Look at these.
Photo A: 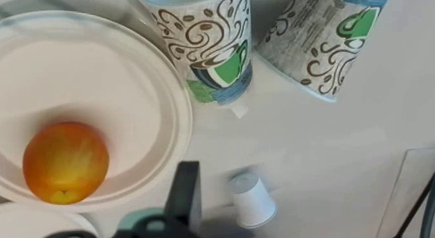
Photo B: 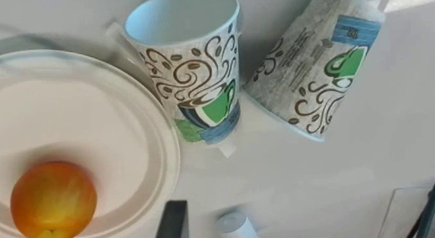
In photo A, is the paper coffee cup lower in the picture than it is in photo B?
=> no
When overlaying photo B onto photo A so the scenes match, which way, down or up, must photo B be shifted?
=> up
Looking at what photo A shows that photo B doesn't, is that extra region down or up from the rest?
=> down
